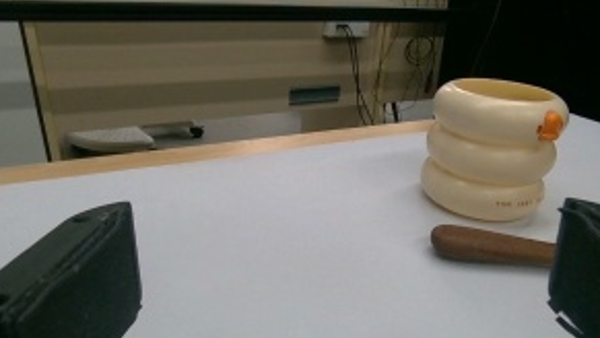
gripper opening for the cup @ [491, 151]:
9.5 cm
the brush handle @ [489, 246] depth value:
29.9 cm
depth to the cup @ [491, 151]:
33.3 cm
